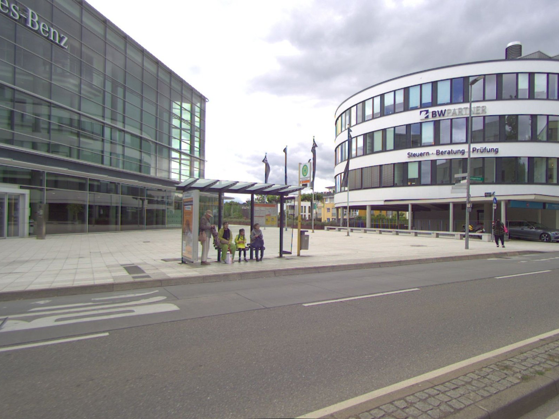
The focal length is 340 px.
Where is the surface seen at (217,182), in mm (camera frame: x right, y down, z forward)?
(-2070, -858, 11570)

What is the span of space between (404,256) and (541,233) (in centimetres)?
1839

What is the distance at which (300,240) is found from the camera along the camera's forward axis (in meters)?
13.3

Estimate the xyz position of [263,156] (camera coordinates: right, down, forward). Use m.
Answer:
(-1.97, -6.28, 42.43)

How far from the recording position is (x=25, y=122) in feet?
164

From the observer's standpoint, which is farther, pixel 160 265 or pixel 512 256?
pixel 512 256

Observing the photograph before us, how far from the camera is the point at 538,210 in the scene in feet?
103

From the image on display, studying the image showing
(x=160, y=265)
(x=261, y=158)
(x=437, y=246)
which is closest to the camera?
(x=160, y=265)

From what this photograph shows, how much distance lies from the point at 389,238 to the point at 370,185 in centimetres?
1577

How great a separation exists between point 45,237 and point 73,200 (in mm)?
39151

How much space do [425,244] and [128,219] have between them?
1713 inches

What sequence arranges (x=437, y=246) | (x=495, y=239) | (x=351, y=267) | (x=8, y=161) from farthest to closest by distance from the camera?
(x=8, y=161) → (x=495, y=239) → (x=437, y=246) → (x=351, y=267)

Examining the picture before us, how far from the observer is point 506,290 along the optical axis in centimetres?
690

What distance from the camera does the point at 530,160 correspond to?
30.3 metres

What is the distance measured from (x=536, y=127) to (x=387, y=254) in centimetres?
2784

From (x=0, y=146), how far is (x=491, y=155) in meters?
37.0

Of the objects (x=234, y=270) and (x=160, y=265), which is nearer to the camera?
(x=234, y=270)

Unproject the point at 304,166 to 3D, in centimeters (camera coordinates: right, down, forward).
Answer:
(95, -153, 1286)

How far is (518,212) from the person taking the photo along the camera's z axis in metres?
32.9

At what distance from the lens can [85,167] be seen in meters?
26.3

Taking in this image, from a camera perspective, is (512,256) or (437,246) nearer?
(512,256)

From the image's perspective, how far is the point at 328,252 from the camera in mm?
13761

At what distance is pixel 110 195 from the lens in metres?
53.5
